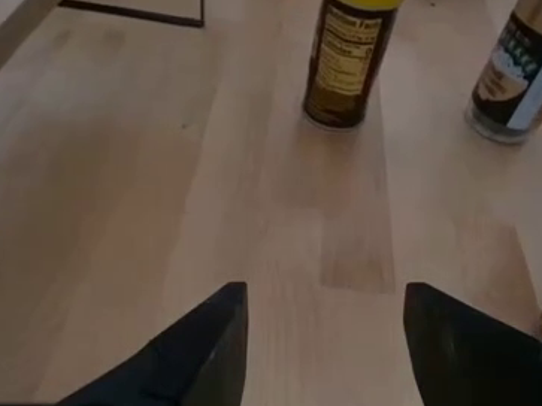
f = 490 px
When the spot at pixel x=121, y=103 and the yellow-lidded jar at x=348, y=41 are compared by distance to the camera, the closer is the yellow-lidded jar at x=348, y=41.
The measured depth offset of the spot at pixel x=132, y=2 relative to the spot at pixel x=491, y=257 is 15 centimeters.
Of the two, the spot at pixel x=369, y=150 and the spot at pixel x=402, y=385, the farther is the spot at pixel x=369, y=150.
